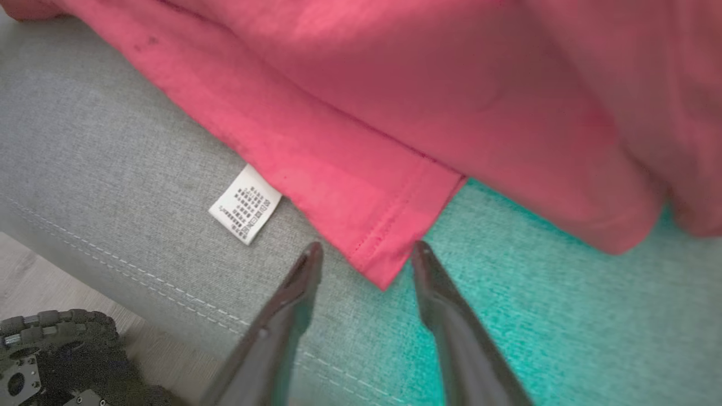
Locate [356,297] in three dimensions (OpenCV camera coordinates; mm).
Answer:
(-2, 30, 117)

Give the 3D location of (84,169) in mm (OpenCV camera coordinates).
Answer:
(-153, -31, 148)

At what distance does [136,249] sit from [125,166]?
4.5cm

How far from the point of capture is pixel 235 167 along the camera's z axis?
0.433 feet

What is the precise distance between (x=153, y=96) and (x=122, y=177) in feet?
0.15

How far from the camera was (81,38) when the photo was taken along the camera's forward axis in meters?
0.17

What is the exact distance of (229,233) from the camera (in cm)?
12.9

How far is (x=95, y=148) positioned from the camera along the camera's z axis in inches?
5.83

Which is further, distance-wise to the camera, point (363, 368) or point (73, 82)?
point (73, 82)

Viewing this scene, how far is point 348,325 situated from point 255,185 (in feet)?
0.25

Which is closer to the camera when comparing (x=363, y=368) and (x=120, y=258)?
(x=363, y=368)

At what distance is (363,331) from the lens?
0.11m

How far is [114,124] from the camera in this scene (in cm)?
14.8

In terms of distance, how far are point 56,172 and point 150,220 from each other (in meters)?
0.08

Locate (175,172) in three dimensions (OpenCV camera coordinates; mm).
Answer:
(-92, -26, 137)

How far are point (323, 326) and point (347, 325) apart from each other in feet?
0.03

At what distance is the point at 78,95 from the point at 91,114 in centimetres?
2.1

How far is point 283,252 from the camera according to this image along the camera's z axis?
0.12 metres

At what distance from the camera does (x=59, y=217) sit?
0.15 metres

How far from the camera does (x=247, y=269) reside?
0.411 feet

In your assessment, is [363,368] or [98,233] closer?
[363,368]
